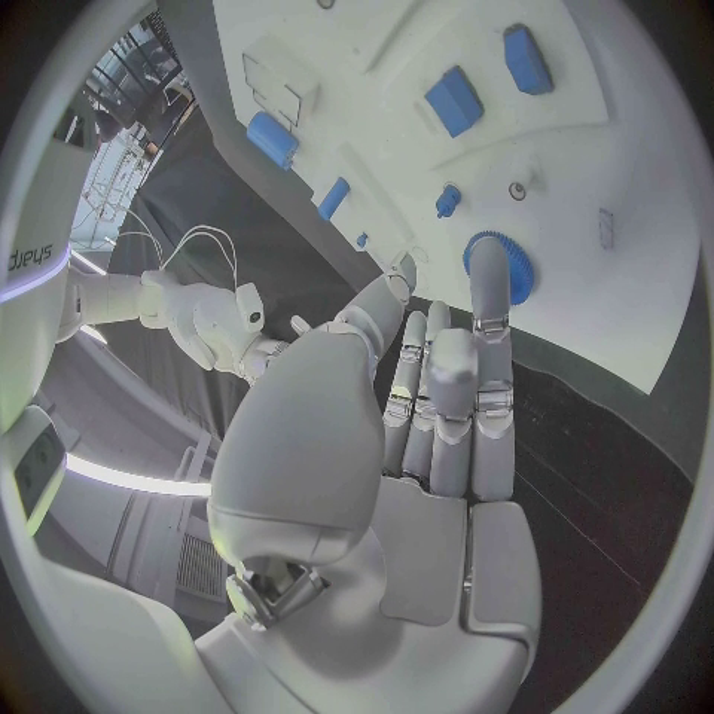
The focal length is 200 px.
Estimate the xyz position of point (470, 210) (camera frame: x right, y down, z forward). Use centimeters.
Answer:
(8.1, -8.6, 11.9)

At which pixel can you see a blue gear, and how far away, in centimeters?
(516, 267), 10.9 centimeters

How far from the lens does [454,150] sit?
8.9 centimetres

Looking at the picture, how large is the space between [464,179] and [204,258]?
1235mm

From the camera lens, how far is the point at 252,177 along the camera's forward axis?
0.466 m

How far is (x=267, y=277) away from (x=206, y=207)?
0.476 m

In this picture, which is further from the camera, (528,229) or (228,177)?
(228,177)

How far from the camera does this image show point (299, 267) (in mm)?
1021

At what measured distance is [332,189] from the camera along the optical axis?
0.620ft

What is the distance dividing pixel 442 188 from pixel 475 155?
41 mm

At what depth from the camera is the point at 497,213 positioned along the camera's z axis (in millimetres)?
103

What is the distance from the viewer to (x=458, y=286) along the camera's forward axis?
7.83 inches

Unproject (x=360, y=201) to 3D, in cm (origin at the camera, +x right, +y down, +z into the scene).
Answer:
(0.1, -14.8, 21.1)

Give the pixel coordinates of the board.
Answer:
[631, 142]

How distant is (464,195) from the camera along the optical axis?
0.113 meters

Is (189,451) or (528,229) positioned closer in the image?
(528,229)

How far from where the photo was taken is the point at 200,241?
814 mm

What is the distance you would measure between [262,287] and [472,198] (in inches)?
43.16

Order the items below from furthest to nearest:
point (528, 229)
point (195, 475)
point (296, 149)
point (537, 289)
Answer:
point (195, 475), point (296, 149), point (537, 289), point (528, 229)
